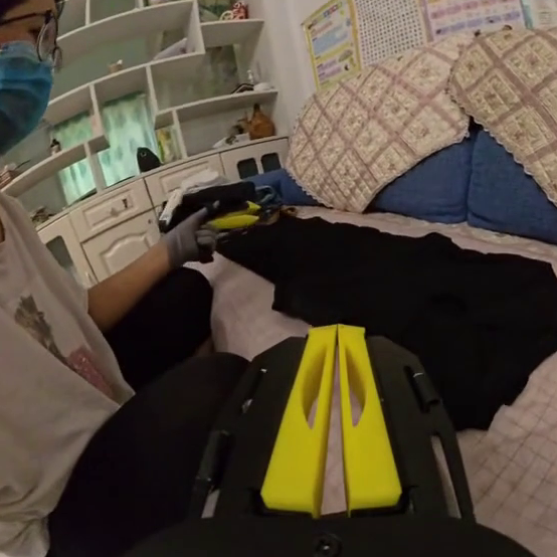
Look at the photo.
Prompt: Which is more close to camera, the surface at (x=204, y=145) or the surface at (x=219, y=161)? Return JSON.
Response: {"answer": "surface at (x=219, y=161)"}

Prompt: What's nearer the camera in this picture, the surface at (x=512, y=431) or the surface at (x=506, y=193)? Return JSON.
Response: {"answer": "surface at (x=512, y=431)"}

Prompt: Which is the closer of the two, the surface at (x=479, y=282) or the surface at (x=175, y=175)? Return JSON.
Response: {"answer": "surface at (x=479, y=282)"}

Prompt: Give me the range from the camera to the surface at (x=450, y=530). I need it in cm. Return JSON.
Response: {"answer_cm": 3.3}

